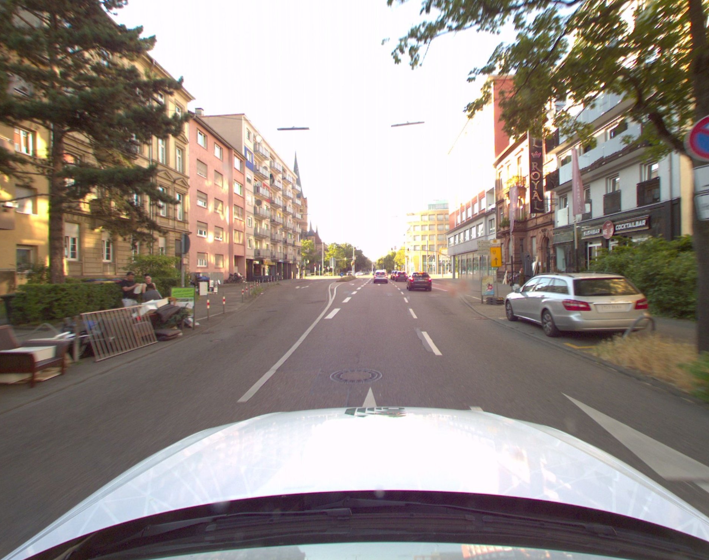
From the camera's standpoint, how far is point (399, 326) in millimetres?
10247

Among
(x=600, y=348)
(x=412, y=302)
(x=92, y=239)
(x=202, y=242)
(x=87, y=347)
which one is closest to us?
(x=600, y=348)

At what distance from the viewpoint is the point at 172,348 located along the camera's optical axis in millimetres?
8583

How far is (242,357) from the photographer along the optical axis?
7.13 m

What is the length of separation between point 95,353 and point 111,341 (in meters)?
0.55

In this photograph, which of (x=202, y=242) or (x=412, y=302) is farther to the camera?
(x=202, y=242)

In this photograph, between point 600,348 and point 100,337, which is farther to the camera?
point 100,337

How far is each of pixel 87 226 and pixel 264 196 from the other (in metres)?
31.0

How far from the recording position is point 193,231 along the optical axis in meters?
33.7

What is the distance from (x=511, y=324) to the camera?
10578 millimetres

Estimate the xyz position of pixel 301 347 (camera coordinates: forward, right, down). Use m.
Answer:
(7.68, -1.09, 1.38)

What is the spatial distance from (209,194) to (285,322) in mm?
29458

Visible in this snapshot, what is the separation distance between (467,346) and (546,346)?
1655 mm

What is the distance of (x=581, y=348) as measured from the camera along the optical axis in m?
7.13

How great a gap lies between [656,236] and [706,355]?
1536cm

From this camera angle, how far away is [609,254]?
48.4 feet

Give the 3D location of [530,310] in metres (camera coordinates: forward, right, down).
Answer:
(9.72, 4.77, 0.82)

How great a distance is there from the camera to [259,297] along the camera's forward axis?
80.6ft

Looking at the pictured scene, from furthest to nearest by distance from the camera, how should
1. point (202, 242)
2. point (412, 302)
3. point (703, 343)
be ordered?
point (202, 242)
point (412, 302)
point (703, 343)

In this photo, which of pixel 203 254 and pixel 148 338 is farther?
pixel 203 254

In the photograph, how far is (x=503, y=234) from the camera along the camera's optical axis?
3395cm

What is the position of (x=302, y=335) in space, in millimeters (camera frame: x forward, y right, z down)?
(9192, -1272, 1347)

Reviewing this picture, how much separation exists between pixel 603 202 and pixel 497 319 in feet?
48.3
